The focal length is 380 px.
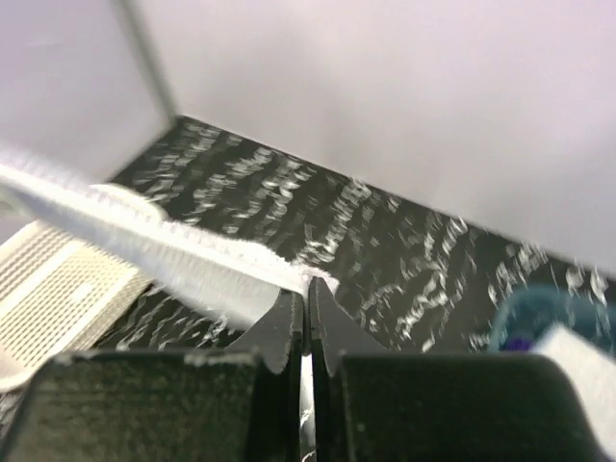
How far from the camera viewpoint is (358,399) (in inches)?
1.25

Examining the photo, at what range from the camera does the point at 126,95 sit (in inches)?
33.59

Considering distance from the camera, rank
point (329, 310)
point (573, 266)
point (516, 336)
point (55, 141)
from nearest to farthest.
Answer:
point (329, 310), point (516, 336), point (573, 266), point (55, 141)

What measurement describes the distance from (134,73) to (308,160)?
442 mm

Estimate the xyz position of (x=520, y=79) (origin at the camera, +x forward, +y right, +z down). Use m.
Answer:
(0.503, 0.281, -0.210)

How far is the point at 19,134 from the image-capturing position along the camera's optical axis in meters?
0.694

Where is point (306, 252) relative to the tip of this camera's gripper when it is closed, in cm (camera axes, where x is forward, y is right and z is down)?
(56.9, -0.8, 1.4)

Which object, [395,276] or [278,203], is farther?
[278,203]

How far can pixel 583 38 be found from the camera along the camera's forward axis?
43.4cm

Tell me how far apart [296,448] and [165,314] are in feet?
2.120

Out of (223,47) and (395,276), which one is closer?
(395,276)

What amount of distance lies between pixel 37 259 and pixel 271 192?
1.514ft

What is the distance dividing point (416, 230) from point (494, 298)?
0.186 m

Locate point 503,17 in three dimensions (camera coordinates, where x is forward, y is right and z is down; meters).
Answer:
(0.458, 0.236, -0.267)

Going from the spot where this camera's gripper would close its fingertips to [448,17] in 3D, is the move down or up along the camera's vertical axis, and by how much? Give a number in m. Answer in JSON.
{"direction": "up", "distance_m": 0.304}

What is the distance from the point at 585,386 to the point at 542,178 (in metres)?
0.312

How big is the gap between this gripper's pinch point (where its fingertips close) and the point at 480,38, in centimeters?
49.2

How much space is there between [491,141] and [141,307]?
65.2 cm

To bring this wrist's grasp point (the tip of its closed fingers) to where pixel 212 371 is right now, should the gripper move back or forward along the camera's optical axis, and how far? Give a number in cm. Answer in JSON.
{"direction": "back", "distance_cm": 11.7}

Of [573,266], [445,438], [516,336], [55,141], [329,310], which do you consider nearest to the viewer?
[445,438]

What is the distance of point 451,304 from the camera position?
25.48 inches

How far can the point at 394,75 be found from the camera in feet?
1.943

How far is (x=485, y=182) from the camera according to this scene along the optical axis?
65.8 centimetres

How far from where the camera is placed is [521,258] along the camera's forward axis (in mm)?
694

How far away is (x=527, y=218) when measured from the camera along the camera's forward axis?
670mm

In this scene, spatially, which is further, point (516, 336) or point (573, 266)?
point (573, 266)

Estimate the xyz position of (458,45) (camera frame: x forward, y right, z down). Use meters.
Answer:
(0.510, 0.200, -0.259)
